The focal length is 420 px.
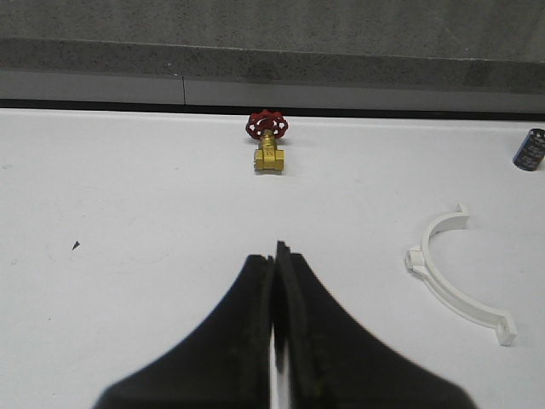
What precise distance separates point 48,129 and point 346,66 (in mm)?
382

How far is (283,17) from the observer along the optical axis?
58.5 cm

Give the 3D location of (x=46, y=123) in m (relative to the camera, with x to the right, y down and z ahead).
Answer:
(-0.286, -0.079, 0.532)

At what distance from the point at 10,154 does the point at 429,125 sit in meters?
0.538

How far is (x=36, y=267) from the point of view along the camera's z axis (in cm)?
37.2

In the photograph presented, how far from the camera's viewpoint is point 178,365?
0.066 metres

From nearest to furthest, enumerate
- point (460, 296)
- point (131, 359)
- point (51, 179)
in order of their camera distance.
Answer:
point (131, 359) < point (460, 296) < point (51, 179)

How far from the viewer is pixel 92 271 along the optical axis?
1.227ft

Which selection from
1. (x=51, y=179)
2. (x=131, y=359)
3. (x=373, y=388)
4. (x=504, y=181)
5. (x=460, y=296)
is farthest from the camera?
(x=504, y=181)

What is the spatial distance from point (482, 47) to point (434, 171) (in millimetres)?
202

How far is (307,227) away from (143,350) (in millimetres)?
194

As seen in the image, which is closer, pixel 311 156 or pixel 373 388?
pixel 373 388

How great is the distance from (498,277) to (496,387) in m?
0.114

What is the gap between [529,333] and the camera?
36.2cm

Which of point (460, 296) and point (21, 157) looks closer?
point (460, 296)

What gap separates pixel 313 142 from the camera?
1.793ft

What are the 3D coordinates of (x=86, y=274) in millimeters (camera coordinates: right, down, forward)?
(-165, 79, 371)

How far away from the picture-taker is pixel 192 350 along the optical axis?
7.1 centimetres

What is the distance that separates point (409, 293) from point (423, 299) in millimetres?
13

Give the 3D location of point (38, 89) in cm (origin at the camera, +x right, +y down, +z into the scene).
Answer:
(-30.1, -12.4, 54.1)

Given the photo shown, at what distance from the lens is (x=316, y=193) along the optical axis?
1.558 feet

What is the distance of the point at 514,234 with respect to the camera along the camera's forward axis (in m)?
0.451

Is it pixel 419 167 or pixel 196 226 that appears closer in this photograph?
pixel 196 226
